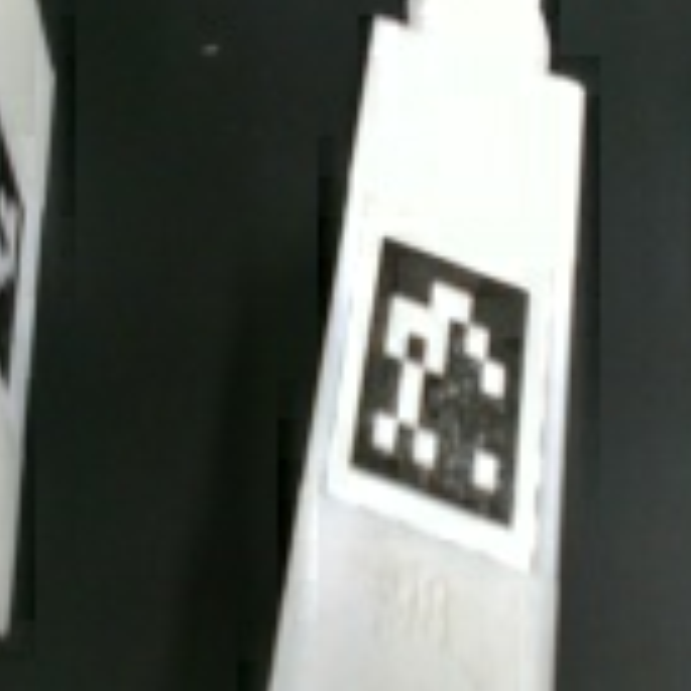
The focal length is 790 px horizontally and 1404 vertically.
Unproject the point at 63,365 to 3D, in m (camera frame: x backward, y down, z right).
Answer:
(-0.132, 0.002, -0.046)

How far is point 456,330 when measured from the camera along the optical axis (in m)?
0.100

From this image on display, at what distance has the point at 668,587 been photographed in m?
0.123

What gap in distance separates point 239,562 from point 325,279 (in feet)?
0.107

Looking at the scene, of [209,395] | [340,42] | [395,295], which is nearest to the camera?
[395,295]

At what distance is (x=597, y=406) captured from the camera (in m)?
0.133

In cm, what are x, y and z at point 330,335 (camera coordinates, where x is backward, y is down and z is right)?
(-10.0, -0.1, -0.2)

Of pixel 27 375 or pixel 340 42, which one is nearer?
pixel 27 375

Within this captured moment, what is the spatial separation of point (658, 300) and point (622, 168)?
0.017 m

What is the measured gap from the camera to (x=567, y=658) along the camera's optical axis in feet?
0.392

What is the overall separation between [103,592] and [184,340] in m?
0.027

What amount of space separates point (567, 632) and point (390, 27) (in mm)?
58

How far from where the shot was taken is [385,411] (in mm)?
96

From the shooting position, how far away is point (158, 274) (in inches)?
5.42

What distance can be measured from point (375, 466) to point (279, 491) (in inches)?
1.41

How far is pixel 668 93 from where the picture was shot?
0.506ft

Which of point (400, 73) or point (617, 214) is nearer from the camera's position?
point (400, 73)

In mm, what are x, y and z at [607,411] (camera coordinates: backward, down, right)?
(-133, 6, 44)

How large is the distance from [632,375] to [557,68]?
40 millimetres

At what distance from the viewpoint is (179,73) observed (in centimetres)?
15.1

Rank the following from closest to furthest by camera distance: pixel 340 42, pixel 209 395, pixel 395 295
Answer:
pixel 395 295, pixel 209 395, pixel 340 42

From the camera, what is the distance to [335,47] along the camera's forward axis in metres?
0.154
